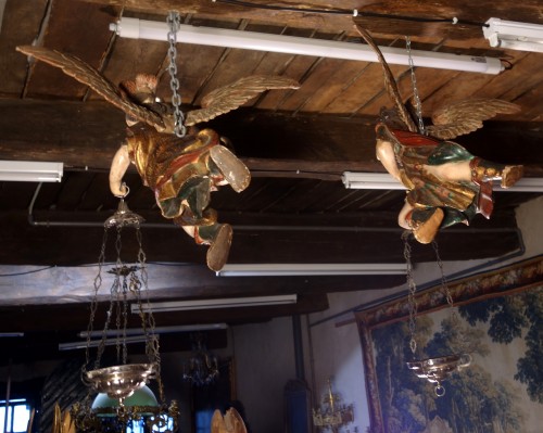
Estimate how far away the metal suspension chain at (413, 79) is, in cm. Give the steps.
Opposite edges: (407, 36), (421, 133)
True span ~ 34.9 cm
Span in the image = sqrt((421 - 407)**2 + (133 - 36)**2) = 98 px
Focal length ~ 700 px
Distance from the camera = focal length * true span / span in the image = 700 * 34.9 / 98 = 249.3 cm
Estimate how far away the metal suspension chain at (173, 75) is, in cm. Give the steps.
Opposite edges: (171, 11), (178, 137)
True span ~ 38.7 cm
Span in the image = sqrt((178 - 171)**2 + (137 - 11)**2) = 126 px
Distance from the camera = focal length * true span / span in the image = 700 * 38.7 / 126 = 215.0 cm
